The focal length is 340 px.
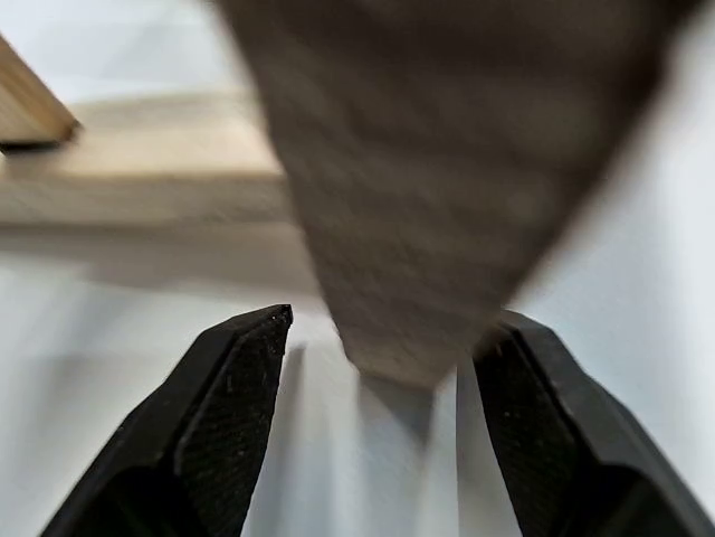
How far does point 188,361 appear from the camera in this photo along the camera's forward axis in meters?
0.06

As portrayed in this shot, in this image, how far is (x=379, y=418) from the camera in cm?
9.6

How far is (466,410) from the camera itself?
0.10 metres

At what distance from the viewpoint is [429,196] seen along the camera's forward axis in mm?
46

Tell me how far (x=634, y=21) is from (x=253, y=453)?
0.290ft

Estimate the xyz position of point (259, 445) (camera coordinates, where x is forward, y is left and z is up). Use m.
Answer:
(0.077, 0.025, -0.035)

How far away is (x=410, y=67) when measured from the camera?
0.111 feet

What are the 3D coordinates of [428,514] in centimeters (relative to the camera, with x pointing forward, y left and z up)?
(8.6, -1.5, -5.6)

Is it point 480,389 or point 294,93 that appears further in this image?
point 480,389

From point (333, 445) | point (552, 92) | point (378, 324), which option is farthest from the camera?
point (333, 445)

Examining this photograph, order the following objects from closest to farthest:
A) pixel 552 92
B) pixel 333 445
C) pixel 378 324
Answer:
pixel 552 92, pixel 378 324, pixel 333 445

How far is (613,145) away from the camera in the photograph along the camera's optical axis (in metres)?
0.03

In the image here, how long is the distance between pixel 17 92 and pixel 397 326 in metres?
0.12

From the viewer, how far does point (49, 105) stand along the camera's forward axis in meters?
0.10

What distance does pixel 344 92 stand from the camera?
37 millimetres

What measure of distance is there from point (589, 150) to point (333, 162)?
29 mm

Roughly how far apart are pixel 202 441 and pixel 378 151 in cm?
5.2

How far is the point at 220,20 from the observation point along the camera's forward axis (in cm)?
3.3

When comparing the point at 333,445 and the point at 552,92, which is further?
the point at 333,445

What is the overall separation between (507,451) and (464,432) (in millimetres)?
24

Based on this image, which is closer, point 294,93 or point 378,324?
point 294,93

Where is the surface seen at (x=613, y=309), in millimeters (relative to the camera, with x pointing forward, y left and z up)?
(105, -75, -6)
